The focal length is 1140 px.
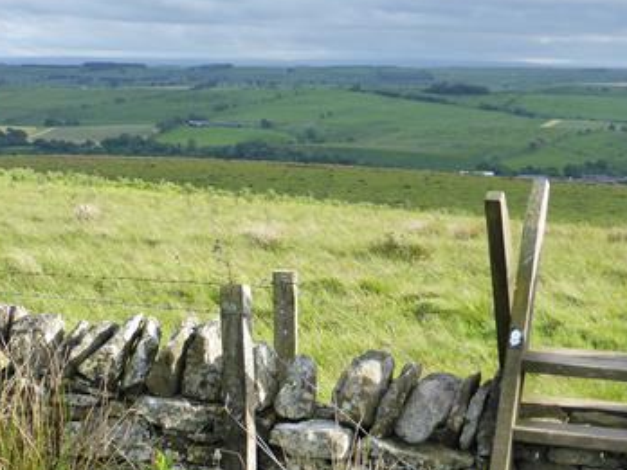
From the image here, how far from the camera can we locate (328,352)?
10241 mm

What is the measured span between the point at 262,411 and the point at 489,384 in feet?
3.87

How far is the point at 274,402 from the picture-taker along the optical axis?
19.4 ft

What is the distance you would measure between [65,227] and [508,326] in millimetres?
15369

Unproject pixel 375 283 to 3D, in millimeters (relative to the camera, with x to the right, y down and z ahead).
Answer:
(784, 617, 14420)

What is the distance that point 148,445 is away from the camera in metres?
5.98

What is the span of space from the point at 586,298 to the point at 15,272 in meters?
7.26

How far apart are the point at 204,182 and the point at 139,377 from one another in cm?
4104

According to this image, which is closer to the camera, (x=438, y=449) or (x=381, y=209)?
(x=438, y=449)

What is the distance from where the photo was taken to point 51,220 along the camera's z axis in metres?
21.6

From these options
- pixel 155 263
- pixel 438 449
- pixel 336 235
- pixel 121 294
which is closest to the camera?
pixel 438 449

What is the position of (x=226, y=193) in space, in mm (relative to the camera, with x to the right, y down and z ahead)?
(-2833, -1337, 36932)

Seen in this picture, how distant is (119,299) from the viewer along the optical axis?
12905 mm

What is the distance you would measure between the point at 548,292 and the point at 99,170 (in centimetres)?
3854

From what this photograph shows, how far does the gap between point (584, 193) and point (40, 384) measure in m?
47.6

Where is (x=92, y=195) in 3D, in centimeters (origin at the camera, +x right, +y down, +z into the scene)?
(-577, -104, 2969)

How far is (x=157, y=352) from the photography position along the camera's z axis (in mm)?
6125

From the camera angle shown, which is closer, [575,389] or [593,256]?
[575,389]

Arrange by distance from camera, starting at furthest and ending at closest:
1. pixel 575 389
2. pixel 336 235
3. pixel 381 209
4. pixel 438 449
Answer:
pixel 381 209, pixel 336 235, pixel 575 389, pixel 438 449

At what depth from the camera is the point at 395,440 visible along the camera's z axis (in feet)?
19.0

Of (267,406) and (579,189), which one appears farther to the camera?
(579,189)

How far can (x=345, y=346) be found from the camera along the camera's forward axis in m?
10.5

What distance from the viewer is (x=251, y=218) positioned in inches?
977
